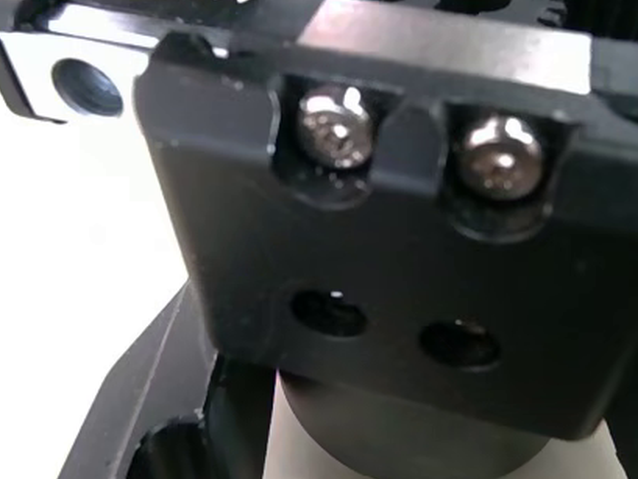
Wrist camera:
**Compute the depth of the spot at pixel (114, 289) in camera coordinates.**
12 centimetres.

**Checking: how far is the spot at pixel (106, 85) from my camera right now?**
7 centimetres.

**how far is the spot at pixel (579, 8) from the spot at pixel (106, 85) in real life**
5 centimetres.

**How far into the scene is the spot at pixel (297, 426), counting from the camera?**
10 centimetres.

**Is the camera more than 4 centimetres away from the spot at pixel (579, 8)? (yes/no)**
Yes.

